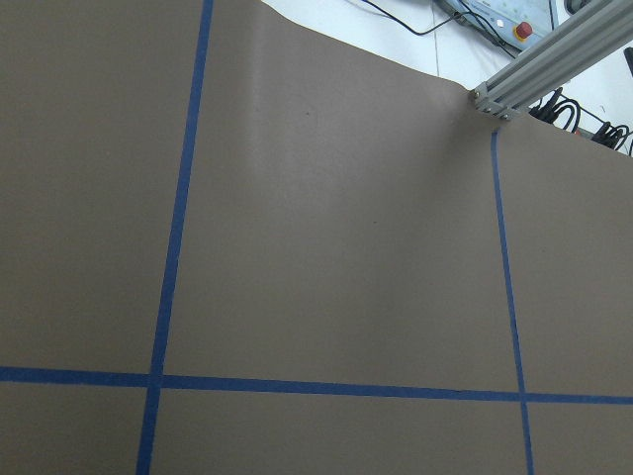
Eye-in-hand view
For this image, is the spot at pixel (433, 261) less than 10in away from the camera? Nope
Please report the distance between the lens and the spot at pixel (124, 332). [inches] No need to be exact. 14in from the camera.
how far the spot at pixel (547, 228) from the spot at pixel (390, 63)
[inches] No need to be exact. roughly 12in
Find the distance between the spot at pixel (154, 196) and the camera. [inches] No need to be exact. About 16in.
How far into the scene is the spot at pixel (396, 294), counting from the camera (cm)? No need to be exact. Somewhere near 48cm.
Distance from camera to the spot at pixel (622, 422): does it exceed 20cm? Yep
